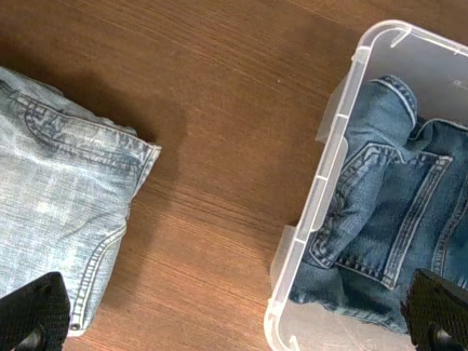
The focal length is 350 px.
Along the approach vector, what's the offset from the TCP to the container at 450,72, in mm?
233mm
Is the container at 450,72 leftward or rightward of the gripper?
right
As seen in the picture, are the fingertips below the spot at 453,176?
yes
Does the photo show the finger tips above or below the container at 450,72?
below
